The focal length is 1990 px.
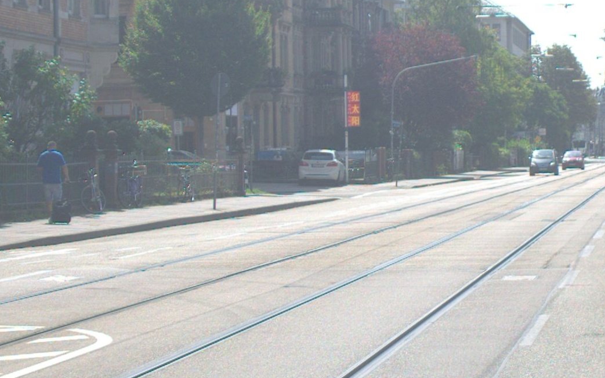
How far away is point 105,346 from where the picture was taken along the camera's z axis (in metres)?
15.5

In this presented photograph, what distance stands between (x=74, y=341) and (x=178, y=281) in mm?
7137

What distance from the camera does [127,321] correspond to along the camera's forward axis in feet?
58.7

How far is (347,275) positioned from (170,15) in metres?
48.9

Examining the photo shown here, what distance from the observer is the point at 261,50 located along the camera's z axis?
235 ft

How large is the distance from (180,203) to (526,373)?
38.6 meters

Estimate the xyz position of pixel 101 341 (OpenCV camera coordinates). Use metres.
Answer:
(-1.61, 1.21, 16.02)

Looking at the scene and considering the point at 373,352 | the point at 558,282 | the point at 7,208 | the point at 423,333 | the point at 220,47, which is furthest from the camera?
the point at 220,47

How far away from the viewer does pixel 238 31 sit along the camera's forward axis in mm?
71332

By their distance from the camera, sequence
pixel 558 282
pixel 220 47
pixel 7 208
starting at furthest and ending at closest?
pixel 220 47 > pixel 7 208 > pixel 558 282

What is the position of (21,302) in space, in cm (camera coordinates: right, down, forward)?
(-285, 115, 2017)

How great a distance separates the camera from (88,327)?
17.4 meters

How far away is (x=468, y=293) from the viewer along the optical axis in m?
20.5

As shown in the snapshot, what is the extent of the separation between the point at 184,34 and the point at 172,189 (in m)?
19.4

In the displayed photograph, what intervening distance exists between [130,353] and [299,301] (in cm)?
525

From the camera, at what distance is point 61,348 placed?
15.5 metres

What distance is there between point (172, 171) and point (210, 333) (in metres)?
36.4

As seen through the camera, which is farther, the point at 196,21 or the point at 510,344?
the point at 196,21

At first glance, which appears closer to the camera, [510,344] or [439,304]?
[510,344]

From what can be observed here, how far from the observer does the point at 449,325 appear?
16724mm

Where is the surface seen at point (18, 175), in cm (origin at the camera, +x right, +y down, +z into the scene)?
(-567, -27, 3985)

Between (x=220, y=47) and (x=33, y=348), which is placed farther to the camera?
(x=220, y=47)

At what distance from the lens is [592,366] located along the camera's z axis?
534 inches
